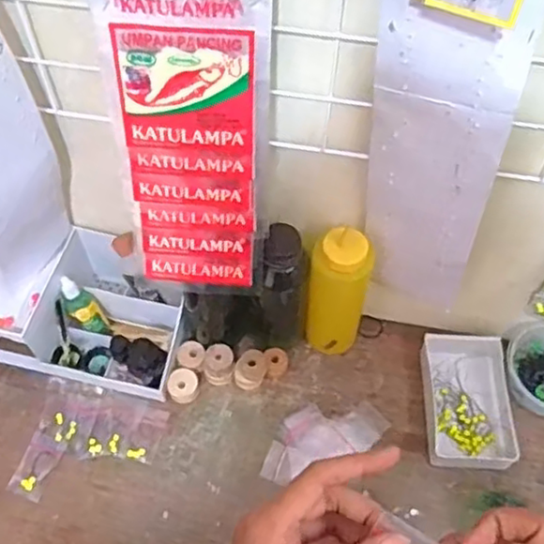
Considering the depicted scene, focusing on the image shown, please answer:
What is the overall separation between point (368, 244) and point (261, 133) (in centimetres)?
17.0

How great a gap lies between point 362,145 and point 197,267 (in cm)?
18.8

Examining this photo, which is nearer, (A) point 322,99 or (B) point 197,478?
(A) point 322,99

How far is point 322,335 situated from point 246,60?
35.8cm

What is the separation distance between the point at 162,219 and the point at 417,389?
354 millimetres

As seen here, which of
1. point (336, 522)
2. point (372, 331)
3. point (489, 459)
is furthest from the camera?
point (372, 331)

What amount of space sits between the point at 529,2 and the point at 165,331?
0.52m

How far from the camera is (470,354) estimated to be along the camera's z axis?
752 millimetres

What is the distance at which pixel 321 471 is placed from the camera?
365 millimetres

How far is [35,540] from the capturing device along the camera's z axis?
653 mm

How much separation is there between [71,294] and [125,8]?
1.233ft

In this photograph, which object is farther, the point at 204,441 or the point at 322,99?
the point at 204,441

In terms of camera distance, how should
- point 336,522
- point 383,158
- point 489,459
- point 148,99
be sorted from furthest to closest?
1. point 489,459
2. point 383,158
3. point 148,99
4. point 336,522

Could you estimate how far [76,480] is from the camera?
684 millimetres

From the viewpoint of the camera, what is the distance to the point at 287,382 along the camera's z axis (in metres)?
0.74

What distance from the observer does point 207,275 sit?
0.61 meters

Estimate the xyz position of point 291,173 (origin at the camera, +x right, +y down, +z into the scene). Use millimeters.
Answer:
(18, -91, 600)

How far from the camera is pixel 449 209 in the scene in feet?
1.81

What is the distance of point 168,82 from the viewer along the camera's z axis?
46.7 cm

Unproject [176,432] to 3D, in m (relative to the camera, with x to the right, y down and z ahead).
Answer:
(-0.103, 0.174, 0.712)

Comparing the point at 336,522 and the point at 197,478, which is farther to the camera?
the point at 197,478

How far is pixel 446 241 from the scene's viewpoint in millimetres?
588

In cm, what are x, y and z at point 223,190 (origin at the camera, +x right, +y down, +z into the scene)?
(-4.0, -6.7, 54.4)
